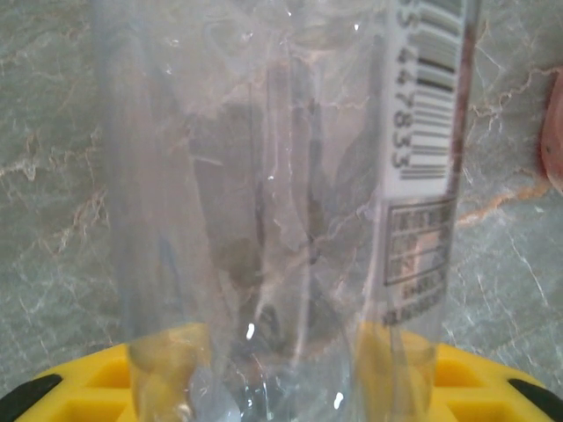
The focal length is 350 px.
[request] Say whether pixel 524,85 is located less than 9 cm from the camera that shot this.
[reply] no
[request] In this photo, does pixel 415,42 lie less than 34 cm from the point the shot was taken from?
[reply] yes
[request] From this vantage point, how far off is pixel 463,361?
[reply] 6.9 cm
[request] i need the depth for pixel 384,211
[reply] 14.1 cm
